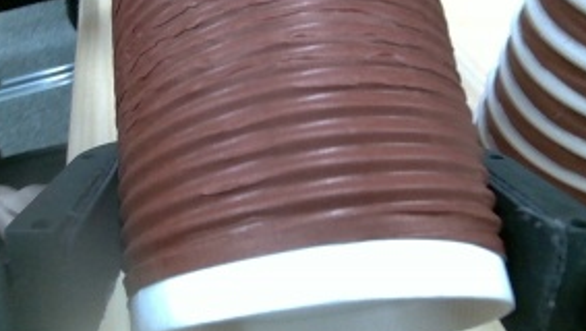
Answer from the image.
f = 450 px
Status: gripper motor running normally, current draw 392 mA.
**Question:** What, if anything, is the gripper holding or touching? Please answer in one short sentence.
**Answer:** The gripper's dark jaws are positioned on either side of a brown ribbed cup and appear to be holding it.

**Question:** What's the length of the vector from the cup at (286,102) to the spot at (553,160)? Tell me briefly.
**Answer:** approx 13.1 cm

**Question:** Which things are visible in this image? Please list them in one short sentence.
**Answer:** The image shows a brown ribbed cup with a white rim, part of a brown and white striped cup, two dark gripper jaws and a pale wooden surface.

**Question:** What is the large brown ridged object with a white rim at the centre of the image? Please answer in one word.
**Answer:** Cup

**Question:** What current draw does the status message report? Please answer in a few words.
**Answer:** 392 mA

